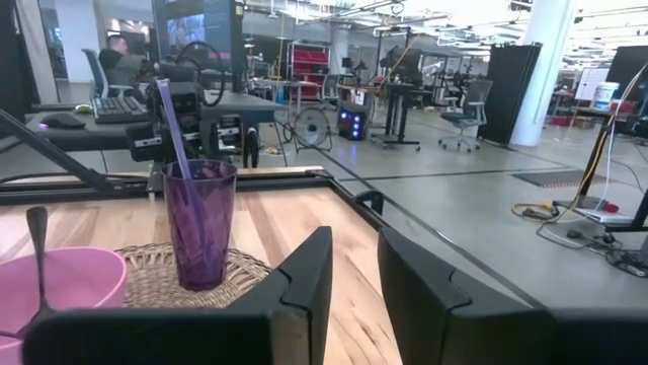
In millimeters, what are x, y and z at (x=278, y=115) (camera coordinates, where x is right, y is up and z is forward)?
(-178, 271, 1268)

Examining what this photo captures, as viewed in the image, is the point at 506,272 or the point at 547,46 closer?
the point at 506,272

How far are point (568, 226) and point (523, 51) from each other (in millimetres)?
3269

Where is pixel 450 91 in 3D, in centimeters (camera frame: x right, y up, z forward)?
(220.6, 165.0, 576.2)

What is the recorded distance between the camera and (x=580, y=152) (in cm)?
549.3

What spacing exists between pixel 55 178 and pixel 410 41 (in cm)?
581.8

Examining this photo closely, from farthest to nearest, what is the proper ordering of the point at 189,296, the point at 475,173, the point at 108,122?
the point at 475,173, the point at 108,122, the point at 189,296

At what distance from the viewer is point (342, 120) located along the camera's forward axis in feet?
17.79

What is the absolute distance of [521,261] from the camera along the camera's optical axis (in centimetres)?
227.3

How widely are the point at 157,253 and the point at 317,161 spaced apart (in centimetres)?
367.5

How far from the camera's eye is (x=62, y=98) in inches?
178.38

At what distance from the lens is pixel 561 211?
3.12 metres

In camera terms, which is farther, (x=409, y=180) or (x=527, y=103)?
(x=527, y=103)

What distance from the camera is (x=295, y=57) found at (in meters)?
5.39

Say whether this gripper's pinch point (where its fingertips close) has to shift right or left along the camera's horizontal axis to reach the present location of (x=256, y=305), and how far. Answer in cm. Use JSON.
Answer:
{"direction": "left", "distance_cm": 2.3}

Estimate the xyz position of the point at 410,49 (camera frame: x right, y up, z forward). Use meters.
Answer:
(1.413, 2.247, 5.394)

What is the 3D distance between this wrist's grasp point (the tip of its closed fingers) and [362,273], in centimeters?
40.6

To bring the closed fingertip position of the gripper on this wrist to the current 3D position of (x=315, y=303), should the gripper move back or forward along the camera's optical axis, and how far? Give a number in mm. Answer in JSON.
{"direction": "back", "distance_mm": 45}

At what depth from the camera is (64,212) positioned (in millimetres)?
601

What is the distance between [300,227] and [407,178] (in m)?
3.34

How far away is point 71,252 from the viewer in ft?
1.20

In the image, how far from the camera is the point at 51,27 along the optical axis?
458.2cm

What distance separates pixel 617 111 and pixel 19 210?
3.67m

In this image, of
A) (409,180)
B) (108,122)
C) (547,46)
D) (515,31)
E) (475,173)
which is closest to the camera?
(108,122)

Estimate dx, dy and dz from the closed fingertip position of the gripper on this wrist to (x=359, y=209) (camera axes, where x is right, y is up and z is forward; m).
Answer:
(0.064, -0.033, 0.593)

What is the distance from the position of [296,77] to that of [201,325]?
5731mm
